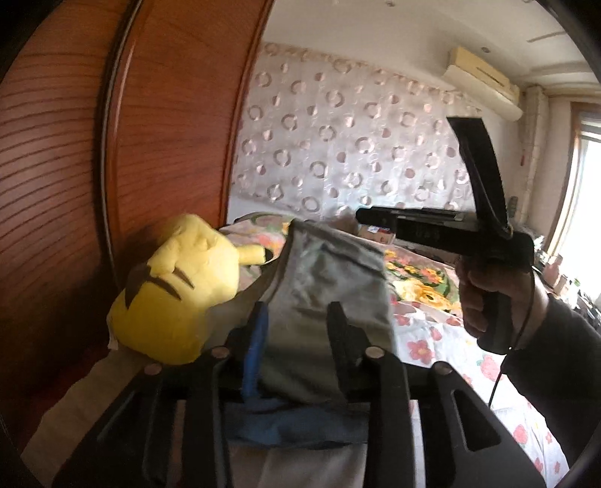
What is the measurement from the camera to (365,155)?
1759 mm

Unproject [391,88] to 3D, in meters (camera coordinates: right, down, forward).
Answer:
(0.765, -1.333, 1.453)

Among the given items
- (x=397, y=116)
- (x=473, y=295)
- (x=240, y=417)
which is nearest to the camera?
(x=240, y=417)

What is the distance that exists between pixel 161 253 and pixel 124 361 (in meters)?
0.243

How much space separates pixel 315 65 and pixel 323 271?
6.462 ft

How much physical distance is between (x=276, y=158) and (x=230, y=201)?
598 millimetres

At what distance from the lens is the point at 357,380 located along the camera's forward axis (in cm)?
7.0

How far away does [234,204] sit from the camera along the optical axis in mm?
2098

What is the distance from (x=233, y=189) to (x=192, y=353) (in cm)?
189.2

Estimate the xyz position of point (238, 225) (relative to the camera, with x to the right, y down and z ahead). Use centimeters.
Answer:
(-30.2, -12.2, 112.4)

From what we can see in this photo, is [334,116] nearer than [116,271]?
No

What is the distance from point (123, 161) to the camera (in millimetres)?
398

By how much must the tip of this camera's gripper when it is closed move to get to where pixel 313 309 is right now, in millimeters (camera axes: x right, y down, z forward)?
(14, 18, 69)

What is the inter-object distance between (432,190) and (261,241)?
161.0 cm

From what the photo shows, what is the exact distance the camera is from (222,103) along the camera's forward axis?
0.751 meters

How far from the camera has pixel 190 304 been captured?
16.06 inches

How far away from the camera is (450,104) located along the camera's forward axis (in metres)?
1.385

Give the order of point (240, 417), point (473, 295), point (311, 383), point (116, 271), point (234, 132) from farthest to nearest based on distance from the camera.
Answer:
point (234, 132) > point (116, 271) > point (473, 295) > point (311, 383) > point (240, 417)

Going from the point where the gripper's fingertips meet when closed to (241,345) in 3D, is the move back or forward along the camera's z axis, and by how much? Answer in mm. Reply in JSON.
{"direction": "back", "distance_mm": 46}

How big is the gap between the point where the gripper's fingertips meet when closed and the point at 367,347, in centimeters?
5.5

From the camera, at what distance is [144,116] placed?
408mm

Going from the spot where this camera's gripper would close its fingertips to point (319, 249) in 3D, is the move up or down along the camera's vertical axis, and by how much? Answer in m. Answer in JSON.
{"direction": "up", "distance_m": 0.034}

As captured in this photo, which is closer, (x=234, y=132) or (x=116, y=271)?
(x=116, y=271)

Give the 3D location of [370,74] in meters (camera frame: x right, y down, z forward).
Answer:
(0.588, -1.442, 1.429)

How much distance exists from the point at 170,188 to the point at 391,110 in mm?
1764

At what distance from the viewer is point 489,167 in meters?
0.118
